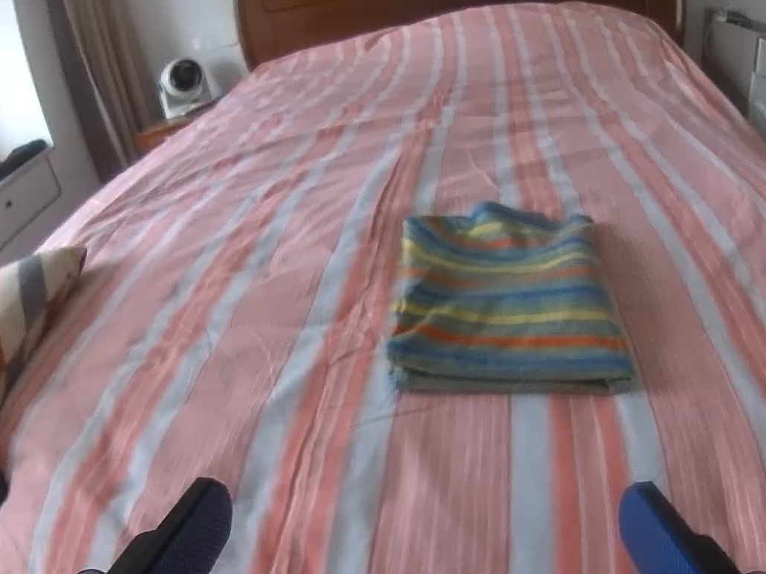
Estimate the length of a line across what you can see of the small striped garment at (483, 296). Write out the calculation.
Physical size ≈ 18.8 cm
Edge pixels: (399, 294), (610, 299)
Size in pixels = √((610 - 399)² + (299 - 294)²) = 211 px
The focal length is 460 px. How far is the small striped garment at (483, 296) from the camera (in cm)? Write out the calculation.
Depth = focal length × physical size / size in pixels = 460 × 18.8 / 211 = 41.0 cm
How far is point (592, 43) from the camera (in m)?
1.157
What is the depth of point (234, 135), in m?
0.915
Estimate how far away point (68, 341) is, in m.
0.437
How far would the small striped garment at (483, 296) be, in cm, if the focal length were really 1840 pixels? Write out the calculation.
Depth = focal length × physical size / size in pixels = 1840 × 18.8 / 211 = 163.9 cm
